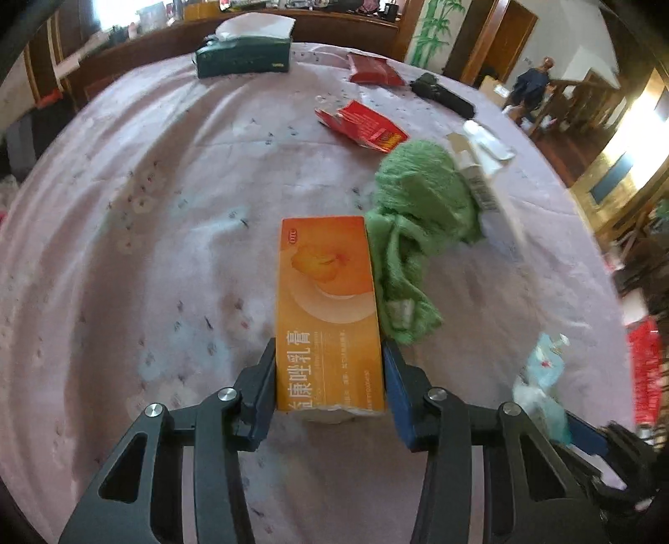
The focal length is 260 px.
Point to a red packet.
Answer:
(363, 125)

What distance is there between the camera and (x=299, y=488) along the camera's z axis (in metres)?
0.096

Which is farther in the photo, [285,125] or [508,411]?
[285,125]

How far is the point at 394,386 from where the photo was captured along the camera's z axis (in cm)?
9.0

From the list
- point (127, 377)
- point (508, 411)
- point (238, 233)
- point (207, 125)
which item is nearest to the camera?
point (508, 411)

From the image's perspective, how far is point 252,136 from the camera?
20.4 cm

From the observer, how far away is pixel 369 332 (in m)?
0.110

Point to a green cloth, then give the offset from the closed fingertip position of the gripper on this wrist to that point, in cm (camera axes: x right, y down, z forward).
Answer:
(418, 218), offset (4.8, -6.8, 0.6)

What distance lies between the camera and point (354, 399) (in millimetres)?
97

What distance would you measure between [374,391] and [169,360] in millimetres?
108

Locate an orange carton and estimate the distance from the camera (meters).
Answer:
[328,309], 0.114 meters

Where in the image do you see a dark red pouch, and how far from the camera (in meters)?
(371,69), 0.305 meters

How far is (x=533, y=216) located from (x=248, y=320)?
305mm

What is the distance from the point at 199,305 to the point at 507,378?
202 mm

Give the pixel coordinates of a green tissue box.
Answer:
[242,57]

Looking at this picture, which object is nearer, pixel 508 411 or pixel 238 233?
pixel 508 411

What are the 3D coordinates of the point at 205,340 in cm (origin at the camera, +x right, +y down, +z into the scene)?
(-6.9, 3.4, 12.3)

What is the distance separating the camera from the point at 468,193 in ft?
0.454

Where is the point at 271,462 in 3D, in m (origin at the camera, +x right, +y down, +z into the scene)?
(-0.030, 0.091, 0.101)

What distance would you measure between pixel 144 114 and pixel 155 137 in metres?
0.125

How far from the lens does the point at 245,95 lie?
243mm

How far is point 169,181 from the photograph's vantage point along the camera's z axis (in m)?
0.169
